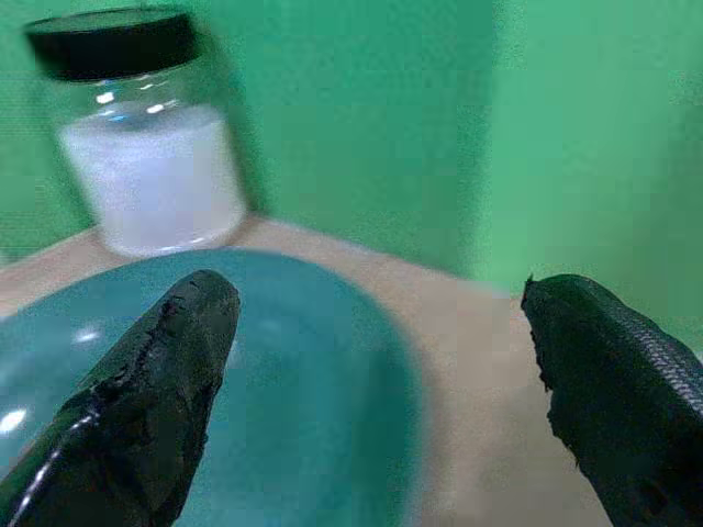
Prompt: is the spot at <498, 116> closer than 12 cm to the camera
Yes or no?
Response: no

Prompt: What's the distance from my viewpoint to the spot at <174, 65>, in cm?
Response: Looks like 30.5 cm.

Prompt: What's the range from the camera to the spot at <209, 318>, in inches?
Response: 3.3 in.

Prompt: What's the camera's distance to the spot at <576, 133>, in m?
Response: 0.202 m from the camera.

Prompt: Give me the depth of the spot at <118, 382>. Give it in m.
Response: Close to 0.061 m.

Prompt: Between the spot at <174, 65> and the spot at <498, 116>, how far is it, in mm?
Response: approx 222 mm

